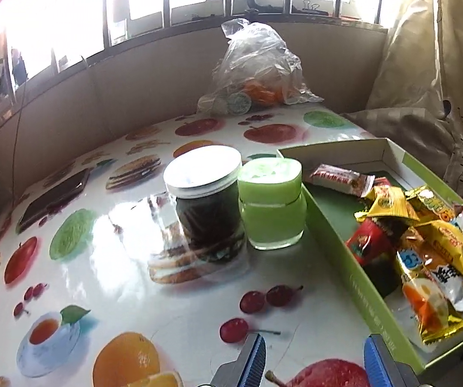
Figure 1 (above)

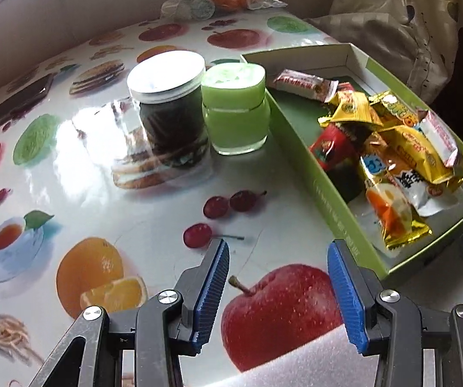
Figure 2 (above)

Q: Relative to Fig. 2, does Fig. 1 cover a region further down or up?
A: Up.
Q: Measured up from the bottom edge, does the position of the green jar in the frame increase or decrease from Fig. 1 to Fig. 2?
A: Increase.
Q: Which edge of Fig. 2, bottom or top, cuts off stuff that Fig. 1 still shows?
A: Top.
